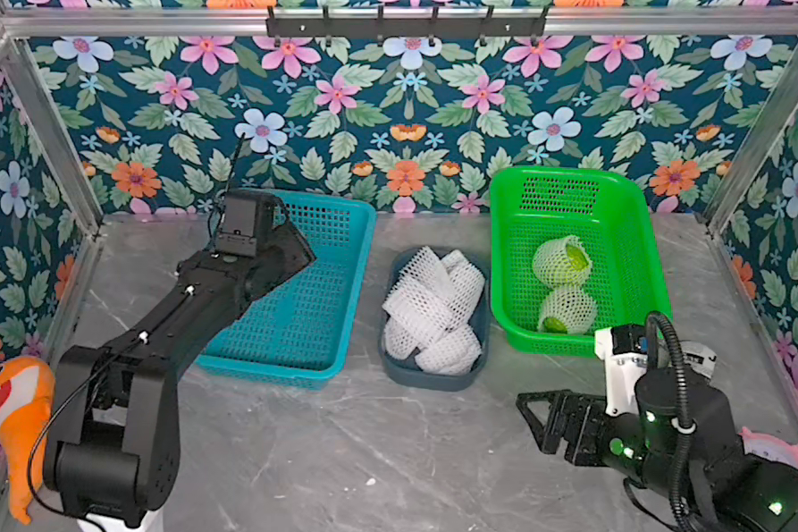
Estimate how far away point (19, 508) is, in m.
0.868
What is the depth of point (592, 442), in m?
0.644
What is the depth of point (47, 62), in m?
1.017
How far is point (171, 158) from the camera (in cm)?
115.1
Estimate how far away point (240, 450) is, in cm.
94.3
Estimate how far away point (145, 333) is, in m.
0.577
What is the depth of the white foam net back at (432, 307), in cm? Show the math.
Edges: (430, 367), (433, 247)
True size ≈ 19.9 cm
Size in the image = √((433 − 430)² + (367 − 247)²) = 120 px
Focal length ≈ 650 px
Distance = focal length × true size / size in the image = 650 × 19.9 / 120 = 107.8 cm
